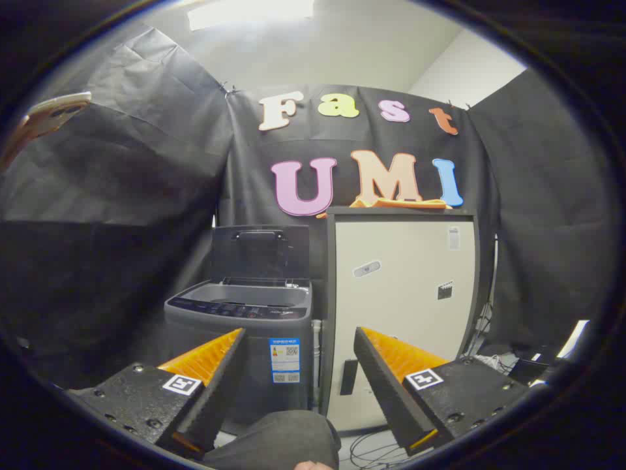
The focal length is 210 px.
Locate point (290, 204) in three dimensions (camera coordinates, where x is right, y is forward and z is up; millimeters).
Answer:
(-100, 944, 156)

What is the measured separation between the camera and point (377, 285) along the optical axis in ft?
1.27

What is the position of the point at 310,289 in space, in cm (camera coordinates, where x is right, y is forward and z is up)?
(-0.8, 63.2, -19.0)

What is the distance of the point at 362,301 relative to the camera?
385 millimetres

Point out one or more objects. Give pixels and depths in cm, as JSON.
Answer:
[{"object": "tall cream cabinet", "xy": [403, 294], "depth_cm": 38.6}, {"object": "small grey top-loading washing machine", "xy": [287, 326], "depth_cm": 39.4}]

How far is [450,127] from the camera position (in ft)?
2.98

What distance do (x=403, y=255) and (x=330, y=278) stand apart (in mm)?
151

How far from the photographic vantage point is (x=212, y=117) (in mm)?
808

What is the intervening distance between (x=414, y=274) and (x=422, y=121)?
1.06 metres

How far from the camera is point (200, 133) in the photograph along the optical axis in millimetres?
714

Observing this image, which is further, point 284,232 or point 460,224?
point 284,232

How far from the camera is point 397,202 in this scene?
388mm

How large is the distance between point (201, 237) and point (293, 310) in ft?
1.86

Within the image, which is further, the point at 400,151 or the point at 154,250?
the point at 400,151

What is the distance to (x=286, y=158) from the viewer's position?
0.95 m

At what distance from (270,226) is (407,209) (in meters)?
0.45

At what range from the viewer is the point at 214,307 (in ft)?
1.42
